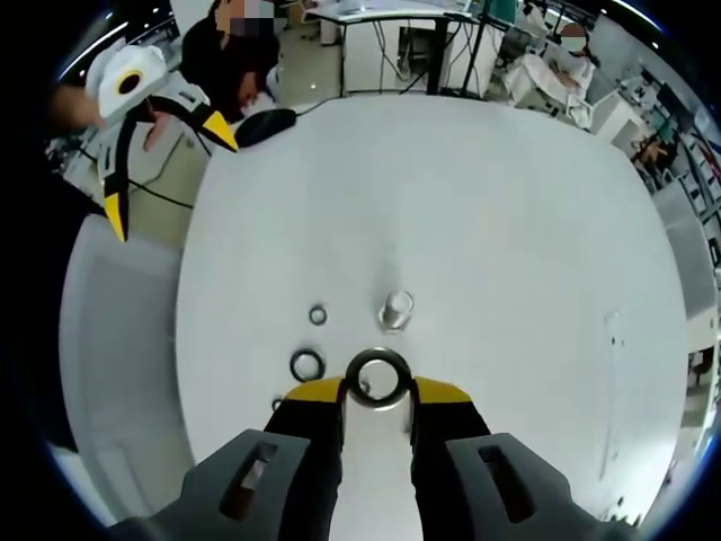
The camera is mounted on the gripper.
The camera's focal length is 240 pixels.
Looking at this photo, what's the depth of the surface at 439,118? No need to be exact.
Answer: Close to 32 cm.
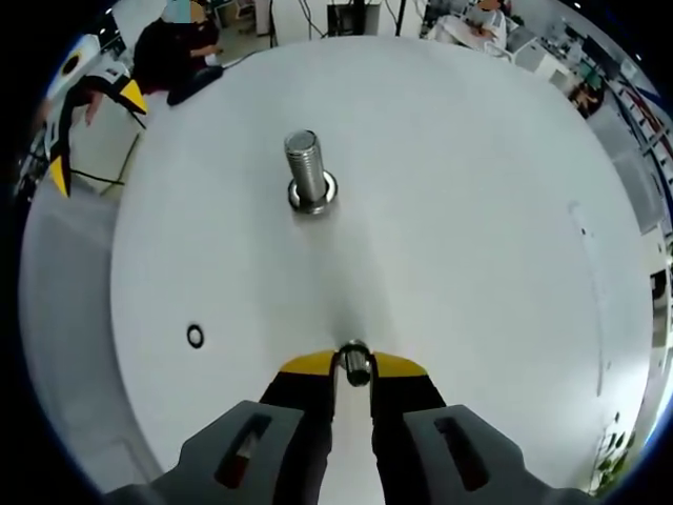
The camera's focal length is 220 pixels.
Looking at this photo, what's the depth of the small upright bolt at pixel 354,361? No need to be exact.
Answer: Close to 11 cm.
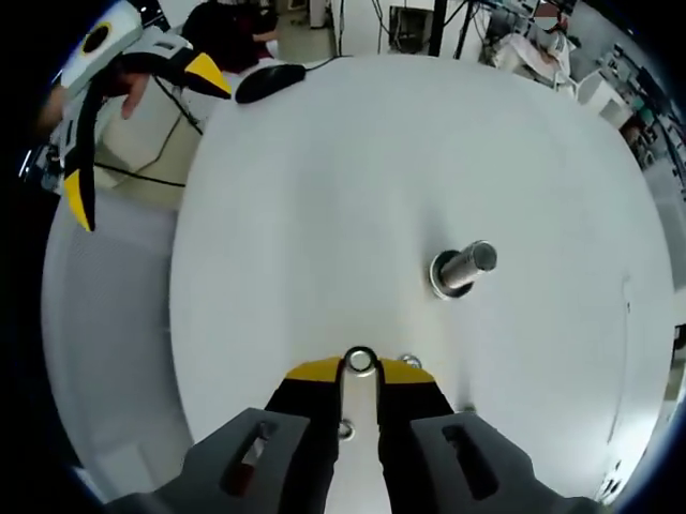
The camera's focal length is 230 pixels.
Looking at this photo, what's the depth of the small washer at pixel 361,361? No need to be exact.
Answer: Close to 12 cm.
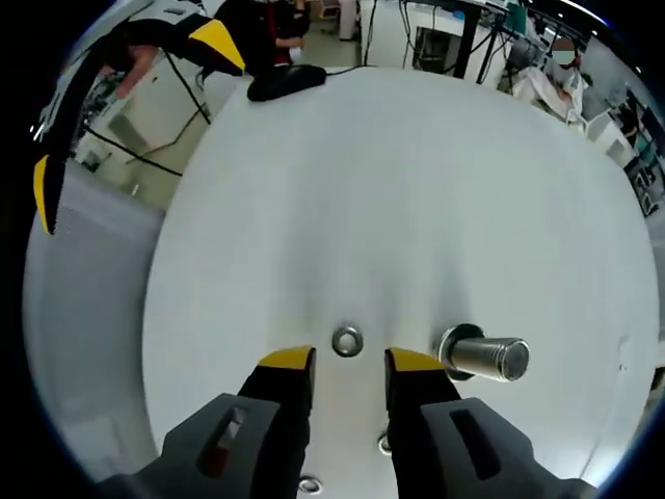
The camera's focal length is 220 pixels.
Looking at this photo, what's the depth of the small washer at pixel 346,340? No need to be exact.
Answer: Close to 13 cm.
